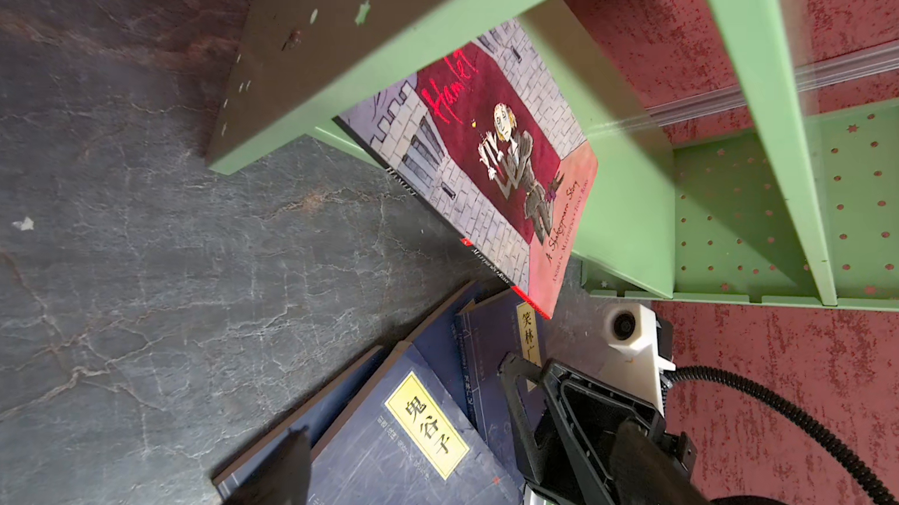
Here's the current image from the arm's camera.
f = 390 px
Q: Move the end effector until it points at the top book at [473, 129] — how far in each direction, sideways and vertical? Measure in cm.
A: Roughly 0.6 cm to the right and 3.2 cm up.
Q: Forward gap along the tool axis between gripper tips and the yellow label at [410, 405]? Measure in cm.
A: Roughly 15.2 cm.
Q: How far to go forward till I'm level with the top book? Measure in cm.
A: 16.3 cm or so.
Q: In image terms, is the yellow label at [410, 405] left of the end effector? Reply YES or NO.
A: YES
